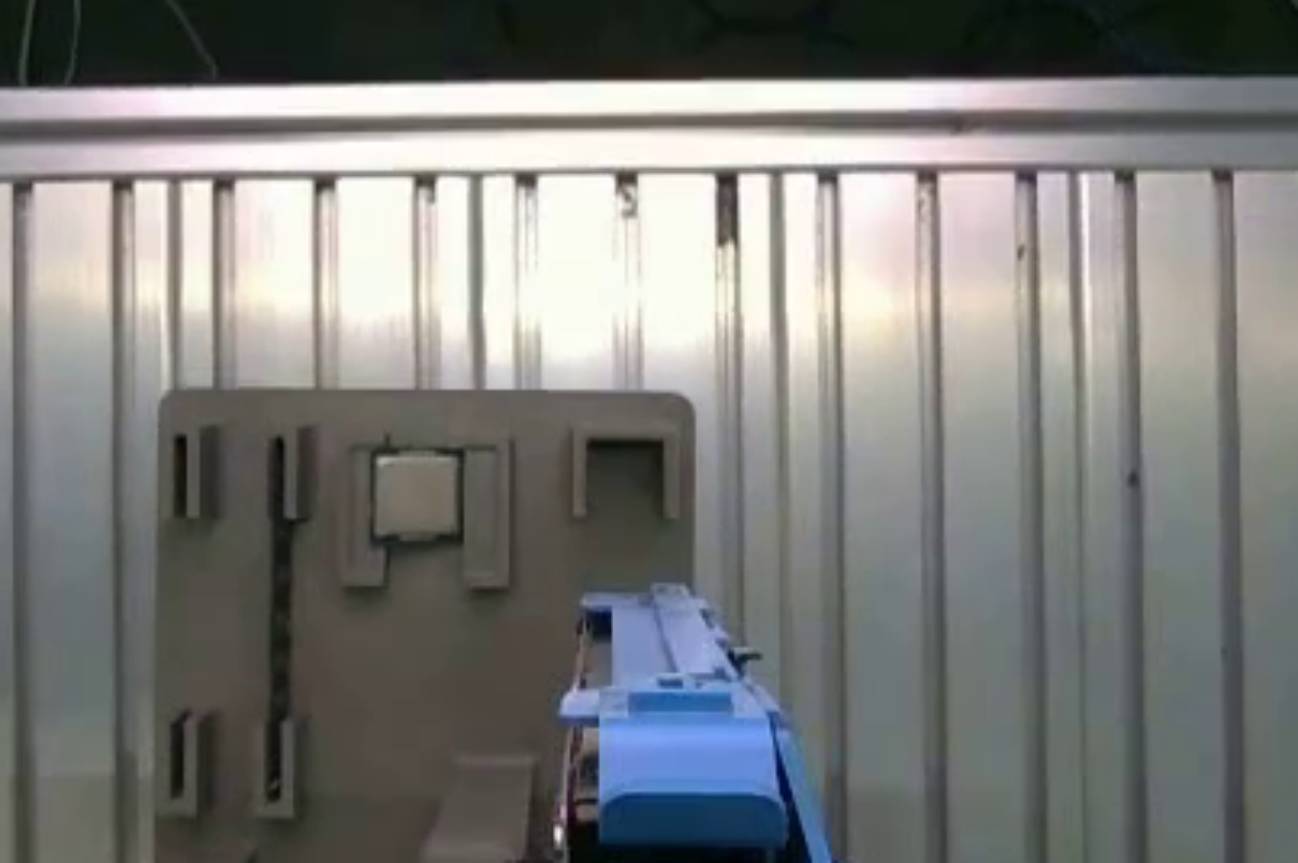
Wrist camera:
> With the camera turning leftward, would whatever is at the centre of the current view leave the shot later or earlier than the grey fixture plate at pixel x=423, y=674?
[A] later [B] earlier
B
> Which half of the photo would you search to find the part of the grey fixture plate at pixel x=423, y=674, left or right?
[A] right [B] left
B
